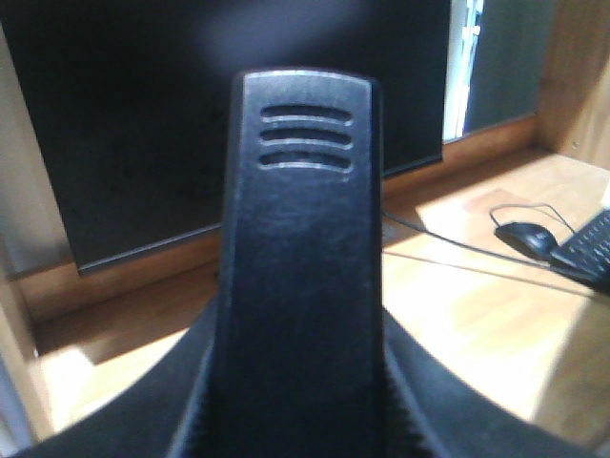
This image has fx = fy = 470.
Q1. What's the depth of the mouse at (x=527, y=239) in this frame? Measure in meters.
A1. That's 0.781 meters.

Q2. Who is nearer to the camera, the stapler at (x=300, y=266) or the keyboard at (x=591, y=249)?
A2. The nearer one is the stapler.

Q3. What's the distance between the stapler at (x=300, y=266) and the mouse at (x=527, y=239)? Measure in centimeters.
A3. Around 78.6 centimeters, point to point.

